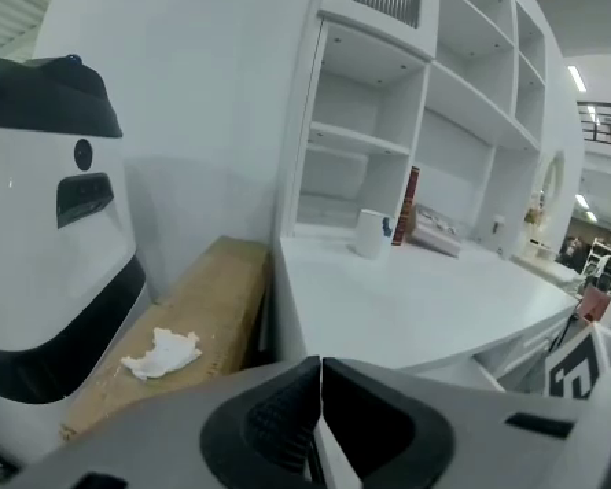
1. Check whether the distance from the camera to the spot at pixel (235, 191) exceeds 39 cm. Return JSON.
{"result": true}
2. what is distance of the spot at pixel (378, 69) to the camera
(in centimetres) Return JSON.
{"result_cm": 47.8}
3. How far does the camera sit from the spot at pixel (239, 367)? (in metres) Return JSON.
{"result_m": 0.263}
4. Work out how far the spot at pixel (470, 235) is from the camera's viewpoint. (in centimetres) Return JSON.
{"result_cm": 91.5}
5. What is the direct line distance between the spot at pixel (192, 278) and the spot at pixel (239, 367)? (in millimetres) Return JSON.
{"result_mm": 222}
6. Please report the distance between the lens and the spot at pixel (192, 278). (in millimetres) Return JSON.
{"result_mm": 401}
